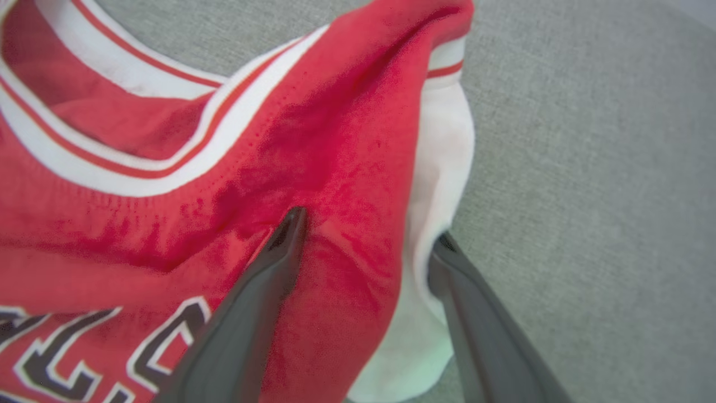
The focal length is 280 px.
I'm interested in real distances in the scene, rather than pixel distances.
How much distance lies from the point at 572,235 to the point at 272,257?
122 millimetres

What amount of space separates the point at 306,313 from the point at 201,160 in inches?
2.53

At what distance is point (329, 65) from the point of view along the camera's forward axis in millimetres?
86

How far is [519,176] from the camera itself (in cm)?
11.6

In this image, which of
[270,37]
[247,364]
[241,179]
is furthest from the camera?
[270,37]

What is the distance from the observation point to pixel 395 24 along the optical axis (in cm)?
8.7

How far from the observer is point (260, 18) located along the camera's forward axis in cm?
11.7

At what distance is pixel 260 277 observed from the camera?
0.243 ft

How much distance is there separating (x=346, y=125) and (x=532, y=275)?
97 mm

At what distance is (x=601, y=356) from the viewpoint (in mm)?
110

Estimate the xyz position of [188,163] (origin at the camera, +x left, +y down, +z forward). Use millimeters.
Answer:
(61, -13, 98)

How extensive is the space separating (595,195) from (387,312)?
0.108 metres

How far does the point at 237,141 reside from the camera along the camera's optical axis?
90 mm

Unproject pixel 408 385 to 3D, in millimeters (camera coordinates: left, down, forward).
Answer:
(-19, 69, 98)

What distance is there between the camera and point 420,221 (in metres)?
0.093

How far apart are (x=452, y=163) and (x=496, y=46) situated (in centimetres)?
7.1

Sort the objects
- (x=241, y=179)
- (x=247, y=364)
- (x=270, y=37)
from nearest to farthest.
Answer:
(x=247, y=364) → (x=241, y=179) → (x=270, y=37)

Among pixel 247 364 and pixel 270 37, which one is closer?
pixel 247 364

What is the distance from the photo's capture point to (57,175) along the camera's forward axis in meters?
0.096

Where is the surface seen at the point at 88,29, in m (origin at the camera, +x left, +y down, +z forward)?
(0.115, -0.073, 0.110)

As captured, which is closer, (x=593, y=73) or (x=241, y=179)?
(x=241, y=179)

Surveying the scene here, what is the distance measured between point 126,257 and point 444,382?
128 mm
